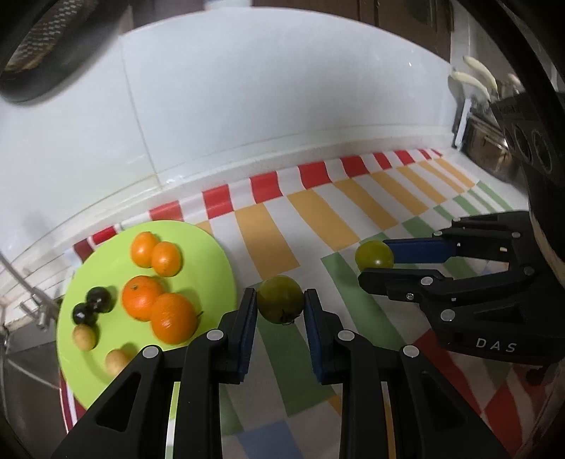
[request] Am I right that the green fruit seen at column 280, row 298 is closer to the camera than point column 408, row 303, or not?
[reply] yes
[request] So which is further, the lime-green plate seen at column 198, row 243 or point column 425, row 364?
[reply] the lime-green plate seen at column 198, row 243
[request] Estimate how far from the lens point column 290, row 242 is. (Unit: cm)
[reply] about 22.1 cm
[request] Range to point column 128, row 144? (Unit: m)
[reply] about 0.184 m
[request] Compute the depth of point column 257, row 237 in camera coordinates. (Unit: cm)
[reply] about 22.8 cm
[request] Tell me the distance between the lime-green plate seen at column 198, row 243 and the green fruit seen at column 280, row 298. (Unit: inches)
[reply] about 4.8 in
